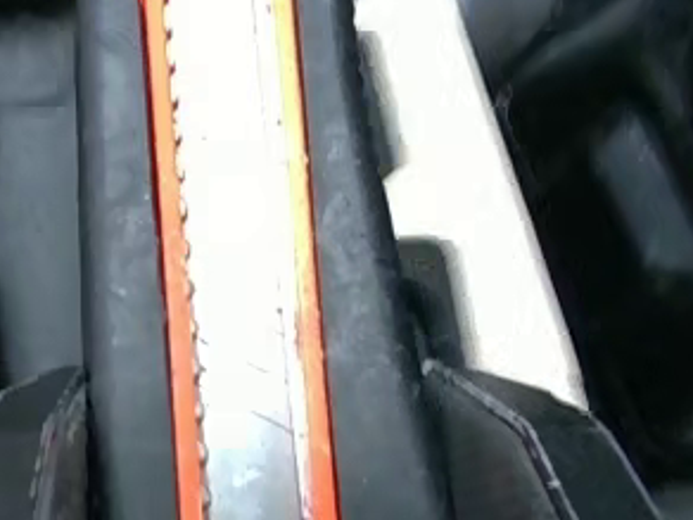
Input: Depth reading at the spot at <186, 131>? Answer in m.
Output: approx. 0.106 m
Input: Along the viewing direction, how far away is the spot at <93, 416>? Answer in m.
Output: approx. 0.091 m
Input: I'd like to know the distance between the spot at <41, 224> and the spot at <186, 131>. Answer in m.
Output: approx. 0.023 m
Input: I need the actual distance from the spot at <93, 416> to the spot at <231, 373>, not the on-screen one. Answer in m.
Output: approx. 0.015 m
Input: Find the distance between the spot at <319, 366> and the camera. Answer in m.
Output: approx. 0.098 m
Input: I'd like the distance from the camera to the spot at <231, 373>. Answer in m.
Output: approx. 0.096 m
Input: the camera and the spot at <41, 224> more than 0.06 m apart?
Output: yes
